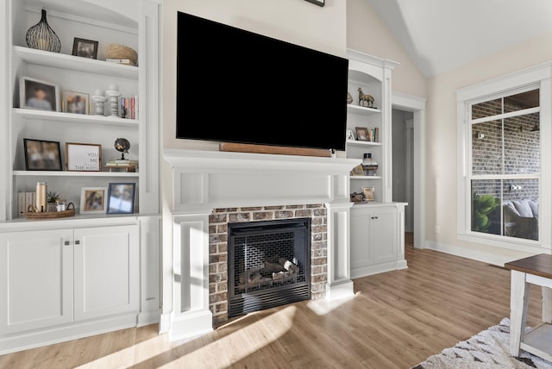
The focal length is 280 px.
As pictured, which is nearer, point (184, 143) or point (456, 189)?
point (184, 143)

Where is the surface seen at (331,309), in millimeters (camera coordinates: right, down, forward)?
(484, 1083, 2432)

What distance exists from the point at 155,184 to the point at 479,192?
13.9ft

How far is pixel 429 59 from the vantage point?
14.1ft

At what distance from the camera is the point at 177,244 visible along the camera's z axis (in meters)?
2.03

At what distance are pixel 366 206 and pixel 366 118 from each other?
1321mm

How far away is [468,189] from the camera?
160 inches

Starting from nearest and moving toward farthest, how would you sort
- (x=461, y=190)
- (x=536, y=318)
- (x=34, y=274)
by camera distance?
1. (x=34, y=274)
2. (x=536, y=318)
3. (x=461, y=190)

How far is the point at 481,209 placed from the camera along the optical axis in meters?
3.98

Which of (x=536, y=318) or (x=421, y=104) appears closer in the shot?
(x=536, y=318)

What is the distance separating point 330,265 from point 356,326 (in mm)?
614

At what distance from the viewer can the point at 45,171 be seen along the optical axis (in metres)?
2.05

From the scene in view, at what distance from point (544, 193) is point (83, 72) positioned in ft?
16.4

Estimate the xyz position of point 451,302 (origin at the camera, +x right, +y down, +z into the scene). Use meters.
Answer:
(1.61, 1.08, 2.56)

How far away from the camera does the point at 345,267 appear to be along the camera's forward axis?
9.00ft

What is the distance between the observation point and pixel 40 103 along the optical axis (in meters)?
2.13

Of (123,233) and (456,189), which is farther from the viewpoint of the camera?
(456,189)

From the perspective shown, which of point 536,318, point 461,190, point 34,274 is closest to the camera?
point 34,274

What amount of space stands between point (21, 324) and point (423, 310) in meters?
3.00

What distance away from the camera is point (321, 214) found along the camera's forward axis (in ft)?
8.73

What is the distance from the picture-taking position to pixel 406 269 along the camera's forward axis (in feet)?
11.6

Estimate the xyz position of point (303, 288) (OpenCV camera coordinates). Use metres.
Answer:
(0.25, 0.97, 2.60)

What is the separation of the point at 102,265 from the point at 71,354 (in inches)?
22.3
